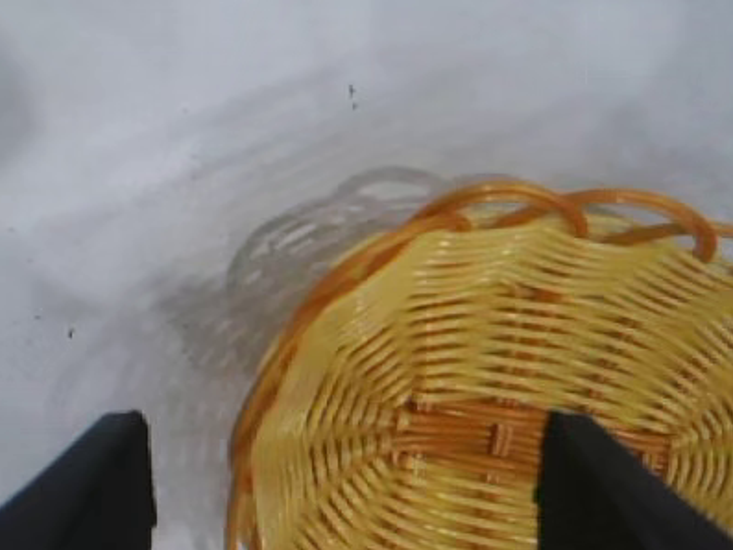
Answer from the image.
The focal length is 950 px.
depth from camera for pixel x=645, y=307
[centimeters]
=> 20.7
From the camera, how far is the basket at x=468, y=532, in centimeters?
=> 20.5
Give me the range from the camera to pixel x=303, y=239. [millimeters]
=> 224
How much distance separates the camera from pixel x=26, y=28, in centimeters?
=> 19.8
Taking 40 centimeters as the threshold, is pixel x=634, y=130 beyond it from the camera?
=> no
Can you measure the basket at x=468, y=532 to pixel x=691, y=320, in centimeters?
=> 6.7
